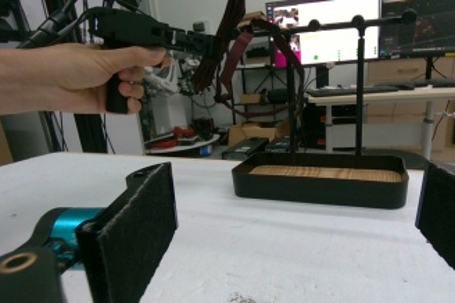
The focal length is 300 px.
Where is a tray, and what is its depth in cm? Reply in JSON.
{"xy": [361, 181], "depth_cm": 30.7}
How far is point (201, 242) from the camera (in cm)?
27.1
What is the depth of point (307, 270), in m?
0.224
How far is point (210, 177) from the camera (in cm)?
44.2
